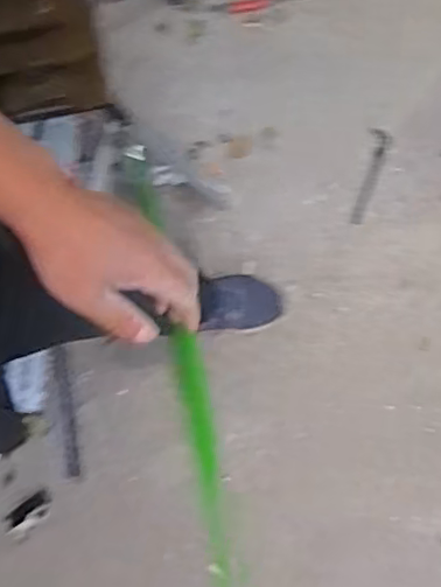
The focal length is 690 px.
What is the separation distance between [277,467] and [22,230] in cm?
100.7

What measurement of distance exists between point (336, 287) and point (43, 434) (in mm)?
639

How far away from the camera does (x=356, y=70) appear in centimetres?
150.2

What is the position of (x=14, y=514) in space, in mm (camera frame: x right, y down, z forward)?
(-374, 397, 1340)

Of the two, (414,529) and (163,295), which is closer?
(163,295)

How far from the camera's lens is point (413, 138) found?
1476 millimetres

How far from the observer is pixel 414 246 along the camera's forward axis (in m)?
1.436

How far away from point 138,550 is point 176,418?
0.246 m

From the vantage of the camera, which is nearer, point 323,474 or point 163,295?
point 163,295

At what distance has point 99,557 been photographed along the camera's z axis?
4.495 feet

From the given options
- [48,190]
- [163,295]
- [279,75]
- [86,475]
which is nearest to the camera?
[48,190]

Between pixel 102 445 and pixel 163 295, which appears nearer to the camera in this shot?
pixel 163 295

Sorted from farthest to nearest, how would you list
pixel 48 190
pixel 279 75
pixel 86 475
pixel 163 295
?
pixel 279 75, pixel 86 475, pixel 163 295, pixel 48 190

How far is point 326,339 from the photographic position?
141.4cm

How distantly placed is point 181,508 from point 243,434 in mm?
175

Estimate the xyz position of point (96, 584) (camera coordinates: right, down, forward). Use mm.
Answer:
(-228, 532, 1371)

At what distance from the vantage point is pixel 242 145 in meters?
1.475

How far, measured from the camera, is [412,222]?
1.444m

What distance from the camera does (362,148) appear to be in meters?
1.481

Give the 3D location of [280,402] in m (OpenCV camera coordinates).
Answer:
(0.120, 0.211, 1.397)

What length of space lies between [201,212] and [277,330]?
28.8 centimetres

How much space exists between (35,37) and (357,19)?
2.670ft

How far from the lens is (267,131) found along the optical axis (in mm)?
1487
